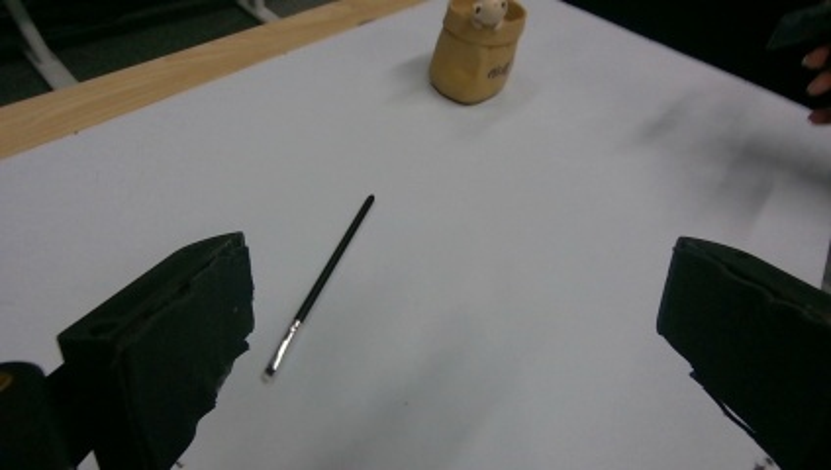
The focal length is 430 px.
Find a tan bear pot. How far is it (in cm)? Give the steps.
Position in the image: (471, 63)
Edge pixels: (440, 38), (511, 59)
Span in pixels = √((511 − 440)² + (59 − 38)²) = 74 px
Real span ≈ 7.0 cm
Distance = focal length × real span ÷ span in pixels = 430 × 7.0 ÷ 74 = 40.7 cm
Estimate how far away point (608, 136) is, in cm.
41.8
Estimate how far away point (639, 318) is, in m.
0.29
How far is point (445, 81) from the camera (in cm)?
40.6
